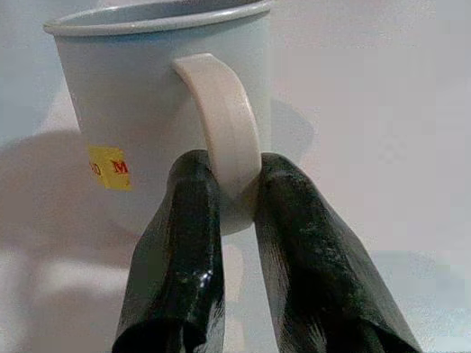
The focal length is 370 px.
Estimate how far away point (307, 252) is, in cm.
6.1
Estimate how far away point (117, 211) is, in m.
0.145
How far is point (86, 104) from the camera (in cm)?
12.5
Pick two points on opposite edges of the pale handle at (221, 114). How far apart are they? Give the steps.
Actual size ≈ 4.5 cm
Endpoints: (202, 54), (253, 212)
Size in the image = √((253 - 202)² + (212 - 54)²) = 166 px
